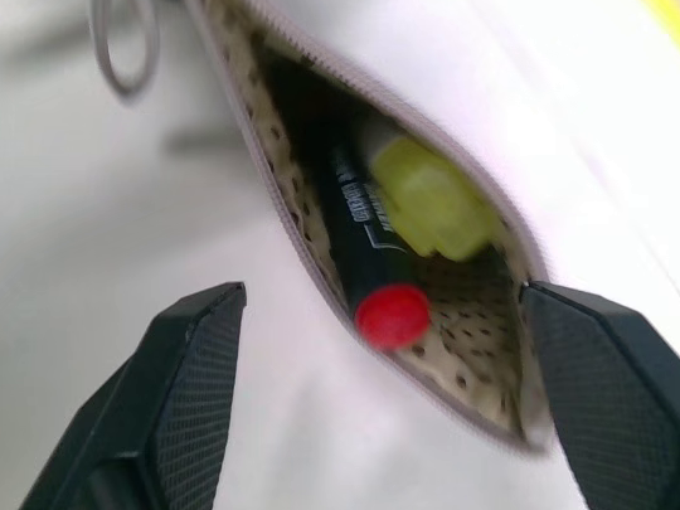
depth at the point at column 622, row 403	0.068 m.
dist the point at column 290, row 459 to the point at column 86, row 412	0.126 m.
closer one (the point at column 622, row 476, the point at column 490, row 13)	The point at column 622, row 476.
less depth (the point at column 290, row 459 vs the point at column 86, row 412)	The point at column 86, row 412.
